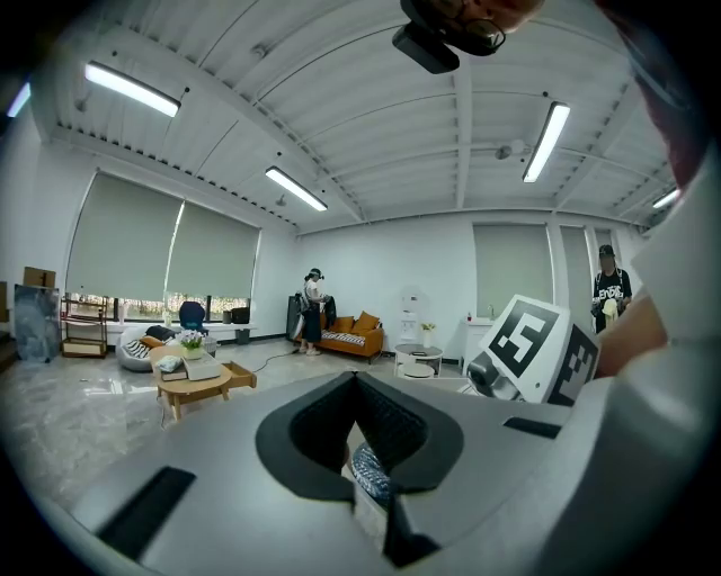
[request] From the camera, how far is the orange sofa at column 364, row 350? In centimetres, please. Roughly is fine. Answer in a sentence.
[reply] Along the camera's viewing axis, the orange sofa at column 364, row 350 is 256 cm out.
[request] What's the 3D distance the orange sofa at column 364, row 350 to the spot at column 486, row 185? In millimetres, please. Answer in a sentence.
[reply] The vector from the orange sofa at column 364, row 350 to the spot at column 486, row 185 has a length of 3224 mm.
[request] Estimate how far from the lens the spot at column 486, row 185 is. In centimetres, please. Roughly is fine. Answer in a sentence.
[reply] The camera sees the spot at column 486, row 185 at a depth of 200 cm.
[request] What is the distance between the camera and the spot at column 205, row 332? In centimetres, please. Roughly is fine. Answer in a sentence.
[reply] The spot at column 205, row 332 has a depth from the camera of 200 cm.
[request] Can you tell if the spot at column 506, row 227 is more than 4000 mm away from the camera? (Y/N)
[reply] N
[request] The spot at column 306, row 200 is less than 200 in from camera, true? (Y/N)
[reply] Y
